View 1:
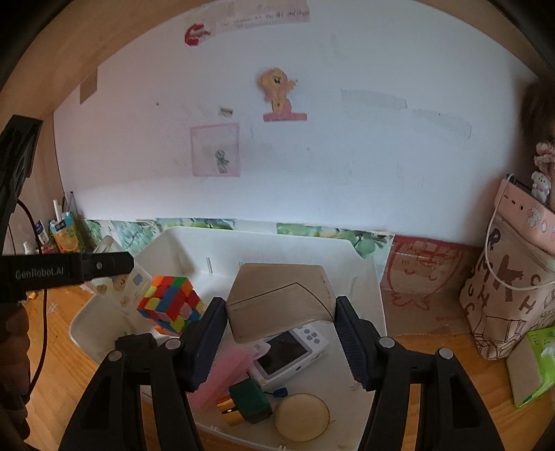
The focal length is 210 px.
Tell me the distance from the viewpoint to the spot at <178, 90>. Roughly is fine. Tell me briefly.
Estimated at 208 millimetres.
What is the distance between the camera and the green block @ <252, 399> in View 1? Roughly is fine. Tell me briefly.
Depth: 148 millimetres.
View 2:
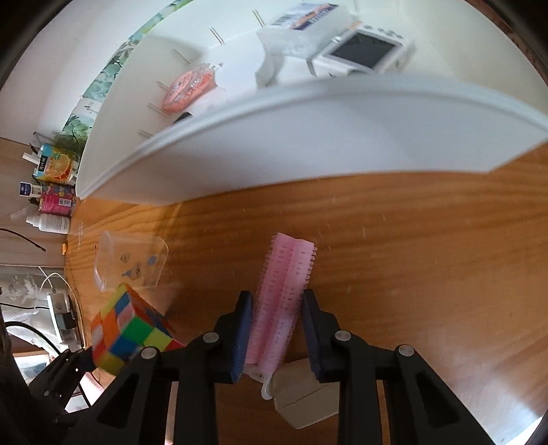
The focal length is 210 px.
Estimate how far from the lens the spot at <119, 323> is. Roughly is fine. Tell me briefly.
Around 100 millimetres.
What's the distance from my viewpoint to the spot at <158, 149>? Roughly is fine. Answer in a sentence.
I'd say 69 millimetres.
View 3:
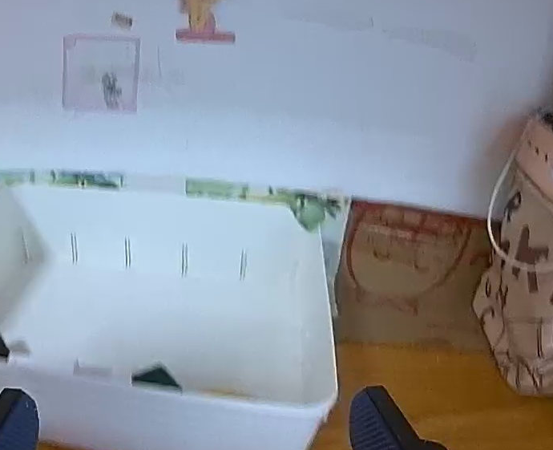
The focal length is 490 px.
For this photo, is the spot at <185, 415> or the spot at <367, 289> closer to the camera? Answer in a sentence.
The spot at <185, 415> is closest.
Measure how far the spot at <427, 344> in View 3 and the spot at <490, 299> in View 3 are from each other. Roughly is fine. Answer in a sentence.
I get 91 millimetres.
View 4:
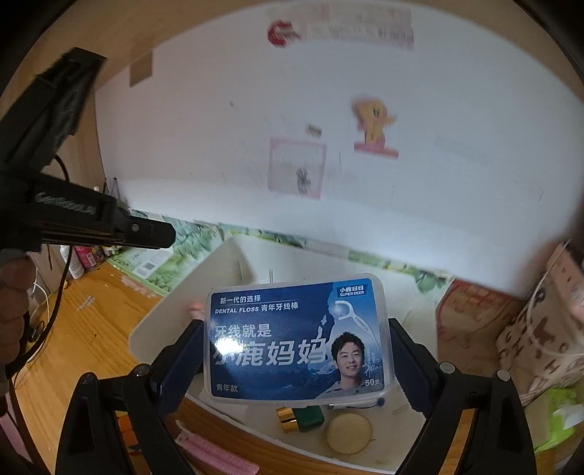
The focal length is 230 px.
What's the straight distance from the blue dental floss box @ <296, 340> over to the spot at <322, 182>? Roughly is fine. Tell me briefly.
Roughly 213 millimetres in a straight line.
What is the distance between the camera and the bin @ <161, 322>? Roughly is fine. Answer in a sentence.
That's 235 millimetres.
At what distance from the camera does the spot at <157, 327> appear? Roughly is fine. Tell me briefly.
228 millimetres from the camera.
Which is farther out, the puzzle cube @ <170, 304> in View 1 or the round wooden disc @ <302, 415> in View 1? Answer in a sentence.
The more distant is the puzzle cube.
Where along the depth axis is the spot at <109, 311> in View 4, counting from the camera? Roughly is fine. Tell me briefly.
Close to 312 millimetres.
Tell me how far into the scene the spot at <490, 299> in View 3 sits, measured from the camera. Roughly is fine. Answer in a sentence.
That's 478 millimetres.
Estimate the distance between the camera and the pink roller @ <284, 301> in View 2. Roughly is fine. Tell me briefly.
Approximately 108 millimetres.
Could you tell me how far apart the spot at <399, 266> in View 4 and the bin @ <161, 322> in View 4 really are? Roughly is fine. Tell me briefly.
Somewhere around 315 millimetres.
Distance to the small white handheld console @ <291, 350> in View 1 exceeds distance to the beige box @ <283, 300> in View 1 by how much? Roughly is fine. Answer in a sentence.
Depth difference is 94 millimetres.
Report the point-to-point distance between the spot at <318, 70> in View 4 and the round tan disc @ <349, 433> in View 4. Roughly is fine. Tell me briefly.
Looks like 393 millimetres.
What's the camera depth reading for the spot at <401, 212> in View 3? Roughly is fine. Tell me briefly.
Close to 477 millimetres.
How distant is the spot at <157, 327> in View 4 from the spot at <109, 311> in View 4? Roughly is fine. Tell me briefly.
About 204 millimetres, straight-line.
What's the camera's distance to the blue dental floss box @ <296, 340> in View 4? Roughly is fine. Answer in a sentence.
The depth is 94 millimetres.
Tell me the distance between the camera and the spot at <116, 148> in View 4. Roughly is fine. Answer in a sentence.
It's roughly 351 millimetres from the lens.
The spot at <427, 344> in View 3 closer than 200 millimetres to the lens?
no
